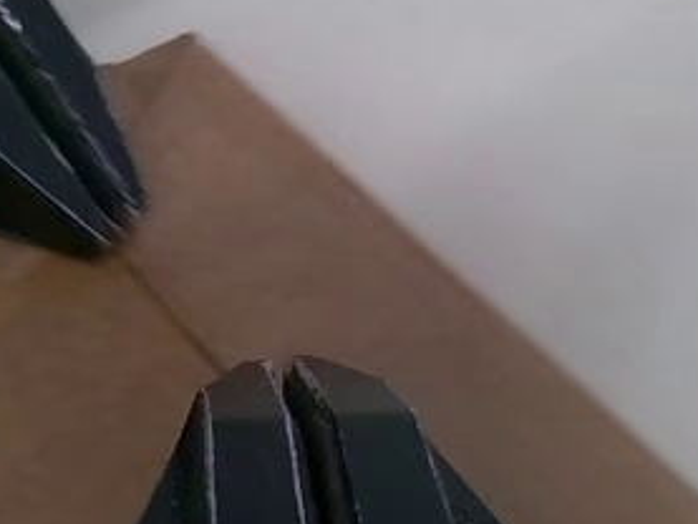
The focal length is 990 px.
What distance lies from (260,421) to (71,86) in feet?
0.161

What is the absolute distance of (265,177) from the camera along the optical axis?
0.131 meters

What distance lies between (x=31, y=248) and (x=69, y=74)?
0.023 metres

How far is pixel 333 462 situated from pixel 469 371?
48 millimetres

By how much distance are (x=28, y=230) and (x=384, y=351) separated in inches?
1.70

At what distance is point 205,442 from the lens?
2.90 inches

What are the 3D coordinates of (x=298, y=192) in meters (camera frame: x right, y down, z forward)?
(-0.007, -0.009, 0.132)

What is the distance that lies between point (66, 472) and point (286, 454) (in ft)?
0.132

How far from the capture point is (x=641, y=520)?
10.5 cm

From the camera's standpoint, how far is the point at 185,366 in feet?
0.356

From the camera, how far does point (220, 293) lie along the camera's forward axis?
0.115 metres

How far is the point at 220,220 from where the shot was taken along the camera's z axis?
4.83 inches

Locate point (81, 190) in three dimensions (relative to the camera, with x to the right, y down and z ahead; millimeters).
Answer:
(-29, -8, 106)

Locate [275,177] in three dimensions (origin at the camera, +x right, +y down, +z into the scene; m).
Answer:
(-0.010, -0.011, 0.132)

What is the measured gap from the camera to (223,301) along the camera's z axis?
114mm

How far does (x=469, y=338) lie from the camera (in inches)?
4.89

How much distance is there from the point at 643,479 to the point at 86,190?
0.067 meters

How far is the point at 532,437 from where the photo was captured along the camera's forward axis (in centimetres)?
11.1
